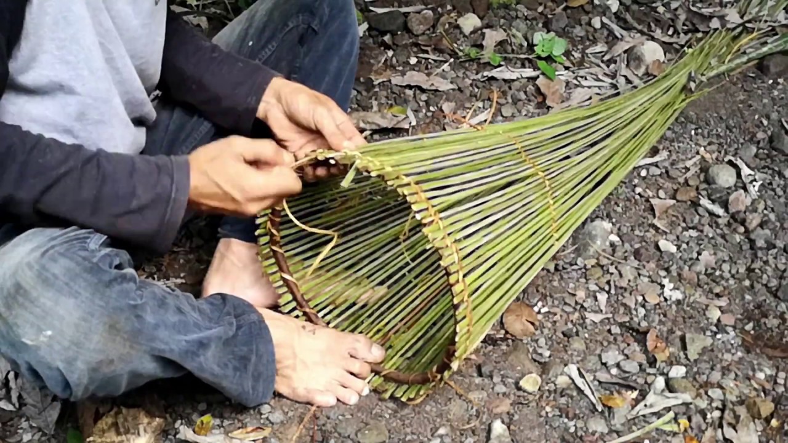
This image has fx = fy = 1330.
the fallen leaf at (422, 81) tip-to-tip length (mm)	126
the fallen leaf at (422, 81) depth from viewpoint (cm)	253.9
